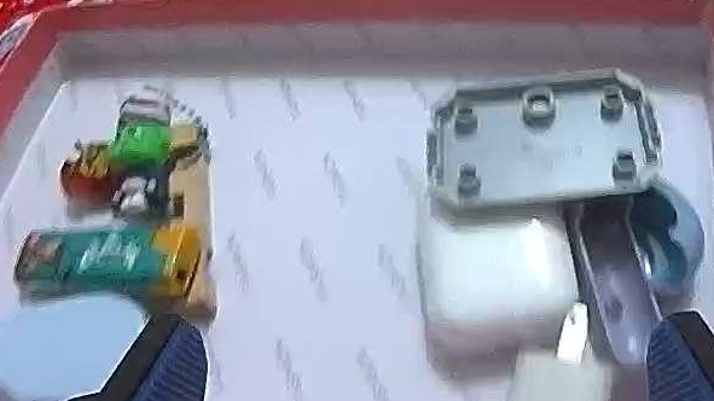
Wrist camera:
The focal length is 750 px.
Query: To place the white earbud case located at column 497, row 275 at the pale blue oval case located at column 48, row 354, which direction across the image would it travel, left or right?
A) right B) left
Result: B) left
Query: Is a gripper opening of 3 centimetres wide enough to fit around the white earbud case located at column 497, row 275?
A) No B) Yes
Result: A) No
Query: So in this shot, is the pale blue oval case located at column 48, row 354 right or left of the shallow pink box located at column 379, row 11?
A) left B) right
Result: A) left
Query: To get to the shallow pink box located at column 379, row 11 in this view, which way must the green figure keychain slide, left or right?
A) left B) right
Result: B) right
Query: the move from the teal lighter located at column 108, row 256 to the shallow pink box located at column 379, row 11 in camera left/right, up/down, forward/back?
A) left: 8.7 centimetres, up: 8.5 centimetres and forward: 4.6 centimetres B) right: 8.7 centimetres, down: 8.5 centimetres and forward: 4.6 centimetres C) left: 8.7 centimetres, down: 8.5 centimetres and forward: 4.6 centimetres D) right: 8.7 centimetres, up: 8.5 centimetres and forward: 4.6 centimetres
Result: D) right: 8.7 centimetres, up: 8.5 centimetres and forward: 4.6 centimetres
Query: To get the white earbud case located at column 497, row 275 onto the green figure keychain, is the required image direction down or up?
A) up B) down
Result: A) up
